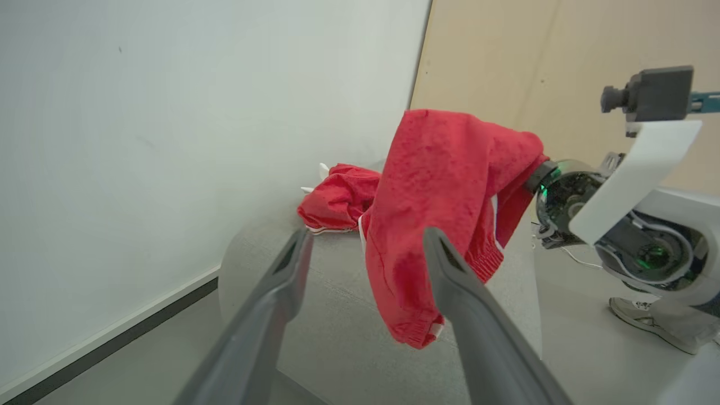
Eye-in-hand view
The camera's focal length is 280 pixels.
Work out how far the seat at (338, 315) is from pixel (230, 370).
36.5 cm
Tell me the distance between the camera and the shoe at (652, 327).
81.8 cm
Farther one, pixel (230, 370) or the seat at (338, 315)?
The seat at (338, 315)
Can you tell me whether pixel (477, 151) or pixel (566, 23) is closer to the camera?
Pixel (477, 151)
Estimate the real-world distance between pixel (566, 23) and the shoe at (652, 327).
125.6 cm
What's the distance to pixel (256, 52) from the camera position?
65.9 cm
Out of pixel (174, 177) and pixel (535, 91), which is closer in?
Pixel (174, 177)
